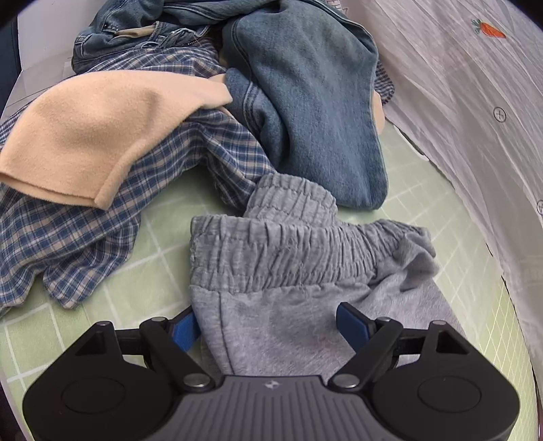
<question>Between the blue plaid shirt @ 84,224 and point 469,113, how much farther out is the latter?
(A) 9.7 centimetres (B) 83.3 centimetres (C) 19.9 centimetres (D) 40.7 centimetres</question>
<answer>(C) 19.9 centimetres</answer>
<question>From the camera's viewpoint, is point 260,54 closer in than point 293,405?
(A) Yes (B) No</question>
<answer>(B) No</answer>
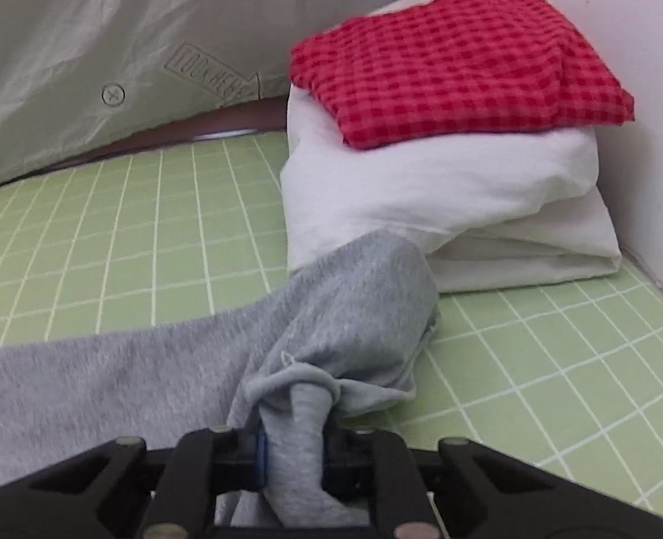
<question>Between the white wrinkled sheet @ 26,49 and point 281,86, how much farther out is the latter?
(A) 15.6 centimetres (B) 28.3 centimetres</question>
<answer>(A) 15.6 centimetres</answer>
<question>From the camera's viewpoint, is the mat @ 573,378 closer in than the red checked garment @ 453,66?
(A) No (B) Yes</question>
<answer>(B) Yes</answer>
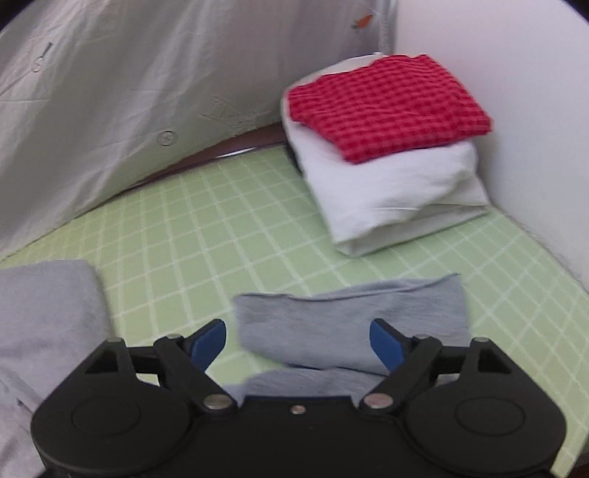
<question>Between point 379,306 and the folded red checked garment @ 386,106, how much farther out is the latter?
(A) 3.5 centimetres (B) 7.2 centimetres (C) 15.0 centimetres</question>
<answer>(B) 7.2 centimetres</answer>
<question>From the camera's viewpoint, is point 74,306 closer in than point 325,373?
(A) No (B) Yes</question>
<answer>(A) No</answer>
